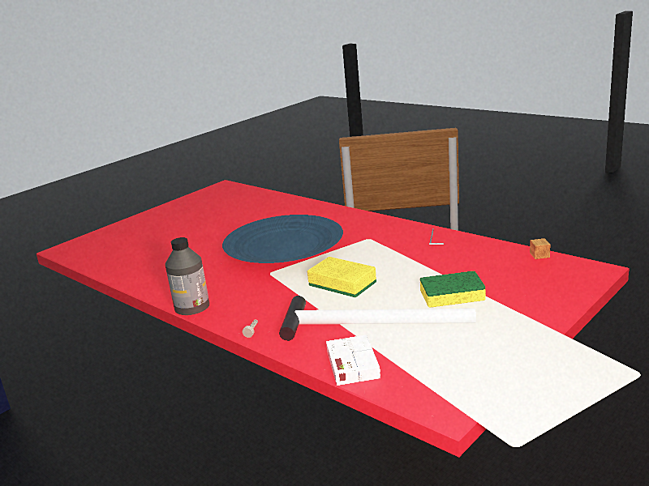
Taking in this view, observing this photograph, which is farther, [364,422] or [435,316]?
[364,422]

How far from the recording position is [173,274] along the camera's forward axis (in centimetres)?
124.1

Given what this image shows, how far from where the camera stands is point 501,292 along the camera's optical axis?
48.70 inches

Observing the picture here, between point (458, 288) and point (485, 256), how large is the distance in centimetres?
20.2

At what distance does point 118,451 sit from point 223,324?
1.320 meters

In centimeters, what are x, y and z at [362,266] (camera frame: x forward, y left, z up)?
(131.4, -7.2, -4.4)

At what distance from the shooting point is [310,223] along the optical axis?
159.4 centimetres

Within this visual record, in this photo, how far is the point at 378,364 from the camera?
1.027 meters

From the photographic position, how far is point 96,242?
1651mm

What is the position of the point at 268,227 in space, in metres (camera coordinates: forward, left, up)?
(1.602, 0.129, 0.037)

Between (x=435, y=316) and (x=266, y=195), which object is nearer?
(x=435, y=316)

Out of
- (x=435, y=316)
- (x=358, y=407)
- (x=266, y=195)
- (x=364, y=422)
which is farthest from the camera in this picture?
(x=364, y=422)

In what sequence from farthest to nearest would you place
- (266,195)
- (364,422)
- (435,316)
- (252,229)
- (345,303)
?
(364,422) > (266,195) > (252,229) > (345,303) > (435,316)

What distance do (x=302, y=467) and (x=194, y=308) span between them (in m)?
1.074

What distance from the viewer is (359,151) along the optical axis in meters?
2.466

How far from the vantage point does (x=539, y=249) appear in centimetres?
133.5

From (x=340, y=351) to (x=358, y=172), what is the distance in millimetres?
1492

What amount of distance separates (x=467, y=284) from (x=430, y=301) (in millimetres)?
74

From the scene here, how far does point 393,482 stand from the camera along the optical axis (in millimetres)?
2058

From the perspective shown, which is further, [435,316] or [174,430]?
[174,430]

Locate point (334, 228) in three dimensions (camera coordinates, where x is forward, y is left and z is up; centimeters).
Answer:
(154.0, -2.3, 3.4)

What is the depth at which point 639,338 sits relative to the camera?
262.2 cm

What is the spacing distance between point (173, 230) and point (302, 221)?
0.324 metres
